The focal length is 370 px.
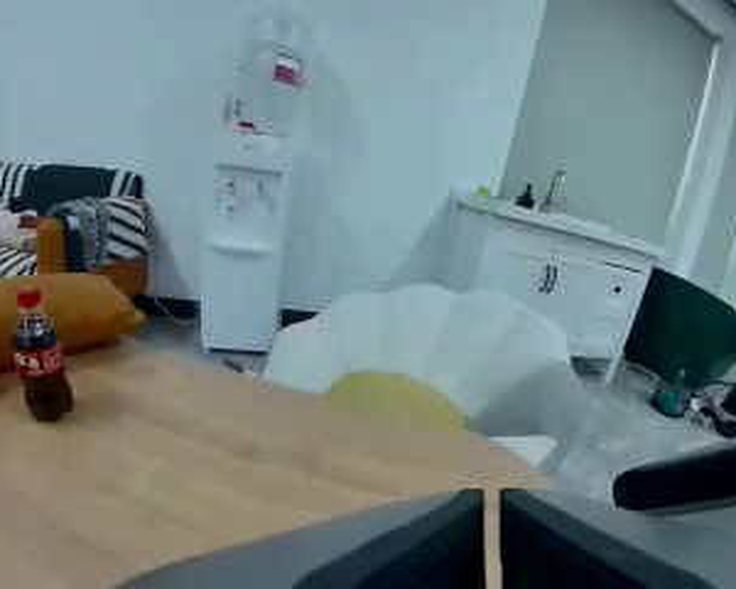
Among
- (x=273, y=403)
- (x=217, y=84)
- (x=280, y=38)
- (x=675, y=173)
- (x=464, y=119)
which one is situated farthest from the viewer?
(x=675, y=173)

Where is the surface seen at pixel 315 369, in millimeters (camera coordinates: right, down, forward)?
(-152, 208, 1062)

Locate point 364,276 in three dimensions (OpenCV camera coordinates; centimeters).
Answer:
(-2.0, -8.8, 182.2)

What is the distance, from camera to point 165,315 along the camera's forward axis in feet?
5.758

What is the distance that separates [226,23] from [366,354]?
146.9cm

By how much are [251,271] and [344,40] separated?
103.9 cm

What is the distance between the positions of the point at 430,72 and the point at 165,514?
5.842 ft

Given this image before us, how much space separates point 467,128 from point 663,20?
1661 mm

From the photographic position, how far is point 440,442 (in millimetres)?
475

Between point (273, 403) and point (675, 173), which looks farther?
point (675, 173)

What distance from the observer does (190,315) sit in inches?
70.09

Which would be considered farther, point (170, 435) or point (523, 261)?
point (523, 261)

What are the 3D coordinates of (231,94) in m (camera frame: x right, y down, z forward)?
(-0.511, -0.699, 1.282)

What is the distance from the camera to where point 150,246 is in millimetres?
1673

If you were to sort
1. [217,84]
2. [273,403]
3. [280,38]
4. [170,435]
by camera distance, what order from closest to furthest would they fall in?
1. [170,435]
2. [273,403]
3. [280,38]
4. [217,84]

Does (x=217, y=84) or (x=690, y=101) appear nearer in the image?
(x=217, y=84)

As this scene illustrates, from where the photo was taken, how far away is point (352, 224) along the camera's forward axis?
174.2 centimetres

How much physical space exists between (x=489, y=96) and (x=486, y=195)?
0.498m

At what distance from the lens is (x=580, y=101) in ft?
5.616

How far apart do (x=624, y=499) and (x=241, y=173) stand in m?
1.441

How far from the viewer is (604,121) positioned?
175.3 centimetres

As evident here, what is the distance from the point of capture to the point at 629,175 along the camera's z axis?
6.153ft

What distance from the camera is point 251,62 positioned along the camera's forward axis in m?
1.262
